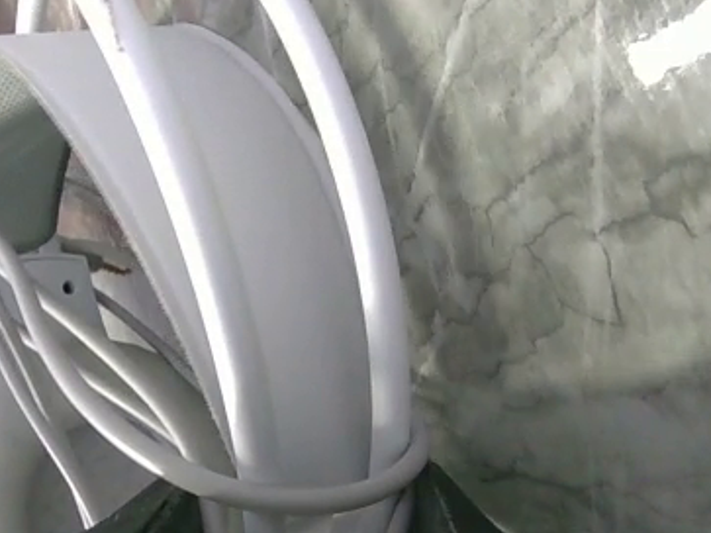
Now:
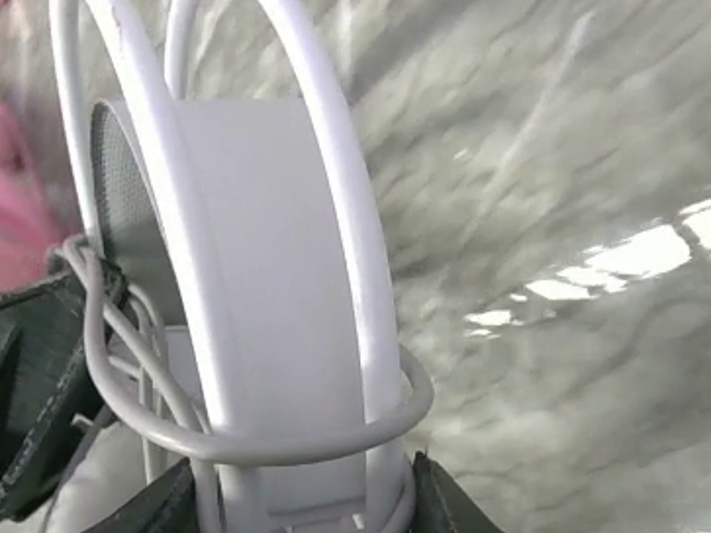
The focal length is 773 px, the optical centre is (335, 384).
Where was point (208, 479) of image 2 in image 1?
moved
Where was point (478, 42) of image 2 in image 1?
out of view
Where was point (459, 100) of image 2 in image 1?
out of view
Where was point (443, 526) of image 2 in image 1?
on the gripper
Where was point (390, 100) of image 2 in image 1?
out of view
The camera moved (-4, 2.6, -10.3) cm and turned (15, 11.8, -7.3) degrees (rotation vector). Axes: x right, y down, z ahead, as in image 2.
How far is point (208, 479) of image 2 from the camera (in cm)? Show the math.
Match in image 1: it moved, so can't triangulate
Estimated depth ≈ 12.9 cm
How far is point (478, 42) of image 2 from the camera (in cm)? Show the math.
Match in image 1: out of view, so can't triangulate
Estimated depth ≈ 20.7 cm
